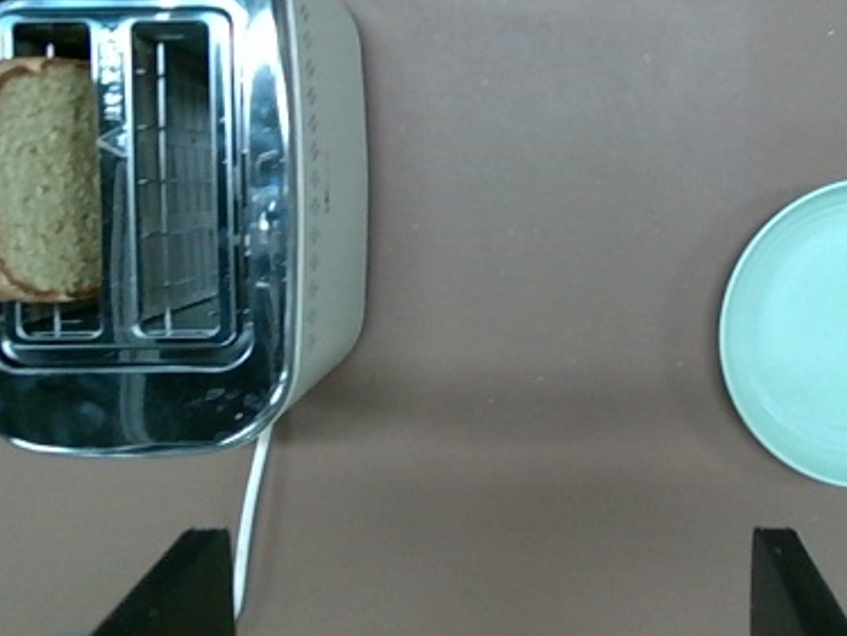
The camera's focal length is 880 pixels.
[request] Up or down, going by the wrist camera, to point the end effector at the toaster at (221,57)?
[reply] up
[request] What planar move lines the claw up with the bread slice at (21,119), no forward motion?
[reply] left: 20.9 cm and up: 8.4 cm
[request] How much do the fingers need to go left or right to get in line with the toaster at (221,57)?
[reply] left: 13.4 cm
